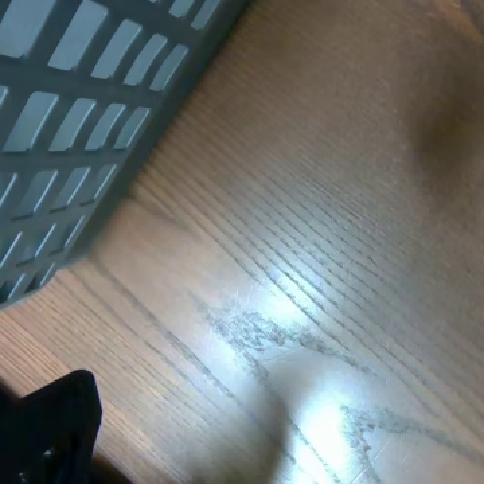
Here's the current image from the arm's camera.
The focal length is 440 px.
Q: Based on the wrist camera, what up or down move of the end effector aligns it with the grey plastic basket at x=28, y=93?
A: 53 millimetres up.
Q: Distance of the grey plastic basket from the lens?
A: Approx. 145 millimetres.
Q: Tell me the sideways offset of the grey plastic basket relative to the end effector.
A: 92 millimetres to the left.
